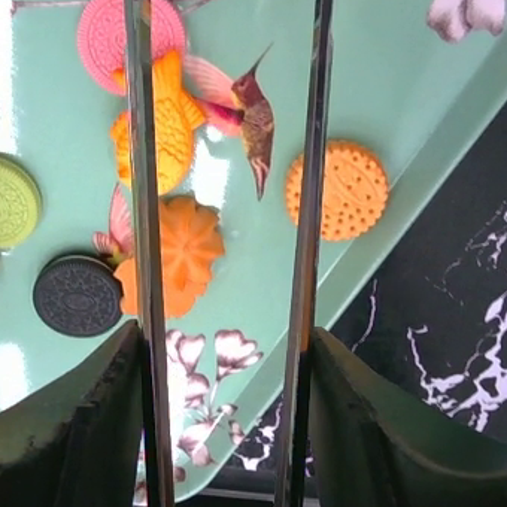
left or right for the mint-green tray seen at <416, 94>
right
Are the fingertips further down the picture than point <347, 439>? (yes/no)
no
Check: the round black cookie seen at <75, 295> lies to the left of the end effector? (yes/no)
yes
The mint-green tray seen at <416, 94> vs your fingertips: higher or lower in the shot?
higher
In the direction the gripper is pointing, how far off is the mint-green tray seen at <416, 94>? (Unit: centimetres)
approx. 14.1 cm
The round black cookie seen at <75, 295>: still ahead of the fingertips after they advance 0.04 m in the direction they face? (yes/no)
yes
